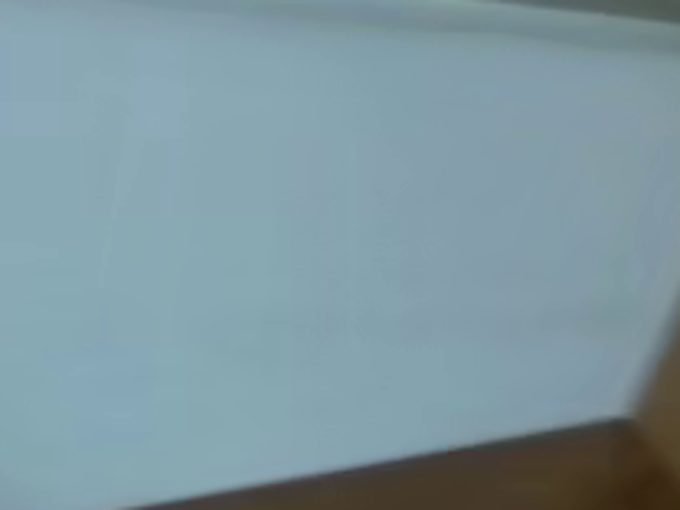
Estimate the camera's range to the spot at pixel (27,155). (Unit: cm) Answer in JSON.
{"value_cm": 55.7}

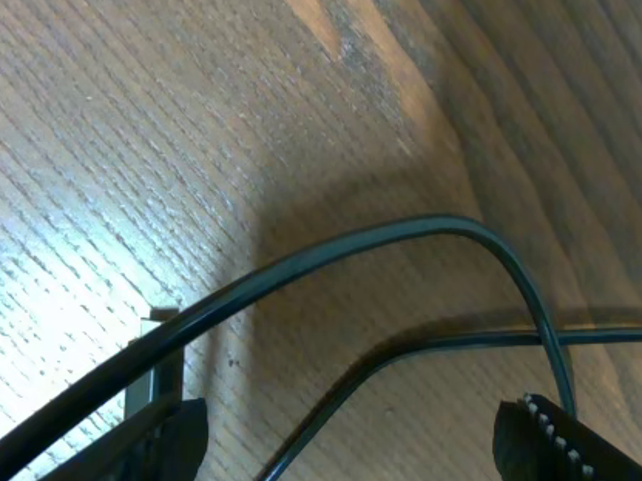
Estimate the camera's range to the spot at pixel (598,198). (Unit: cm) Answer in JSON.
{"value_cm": 13.9}

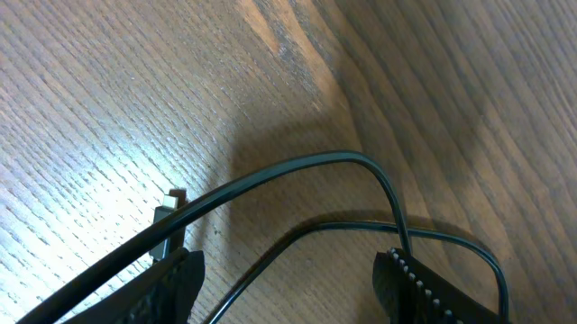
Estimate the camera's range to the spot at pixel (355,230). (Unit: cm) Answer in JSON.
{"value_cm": 14.4}

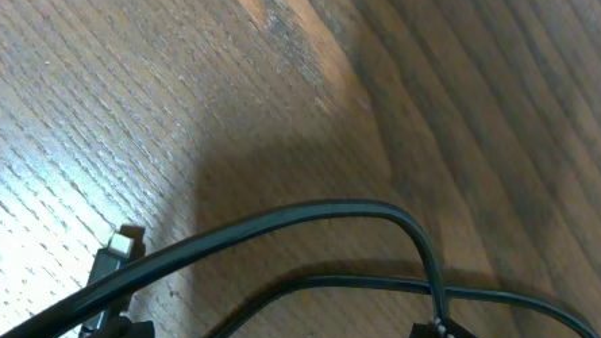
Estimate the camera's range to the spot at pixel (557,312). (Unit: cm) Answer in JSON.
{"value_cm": 15.6}

